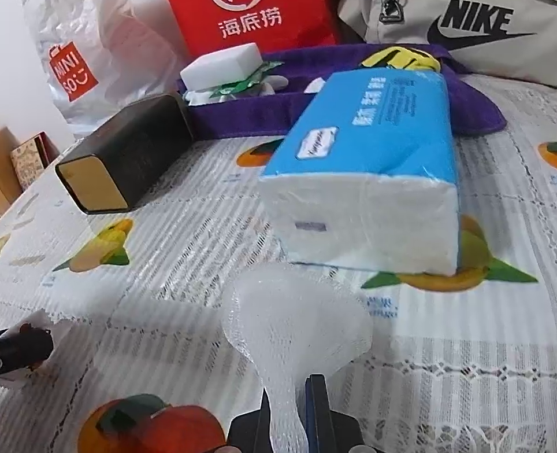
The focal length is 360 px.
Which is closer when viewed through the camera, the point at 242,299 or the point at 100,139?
the point at 242,299

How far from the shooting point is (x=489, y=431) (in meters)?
0.10

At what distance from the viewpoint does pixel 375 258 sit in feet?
0.55

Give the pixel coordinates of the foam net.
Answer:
(296, 330)

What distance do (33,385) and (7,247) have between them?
259 mm

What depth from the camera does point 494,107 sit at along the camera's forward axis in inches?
10.19

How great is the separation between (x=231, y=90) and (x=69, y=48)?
1.044 ft

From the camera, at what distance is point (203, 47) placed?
0.52m

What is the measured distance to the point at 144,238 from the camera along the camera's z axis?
0.826ft

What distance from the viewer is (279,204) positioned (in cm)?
16.5

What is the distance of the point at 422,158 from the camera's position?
140 mm

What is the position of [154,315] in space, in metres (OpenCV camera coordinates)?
(-0.070, 0.047, 0.186)

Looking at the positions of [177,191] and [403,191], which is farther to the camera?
[177,191]

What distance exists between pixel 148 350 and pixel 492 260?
0.601ft

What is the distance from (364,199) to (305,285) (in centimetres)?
4.4

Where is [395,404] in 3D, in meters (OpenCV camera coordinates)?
(0.044, 0.066, 0.116)

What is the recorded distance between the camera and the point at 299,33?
470 millimetres

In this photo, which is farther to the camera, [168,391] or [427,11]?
[427,11]
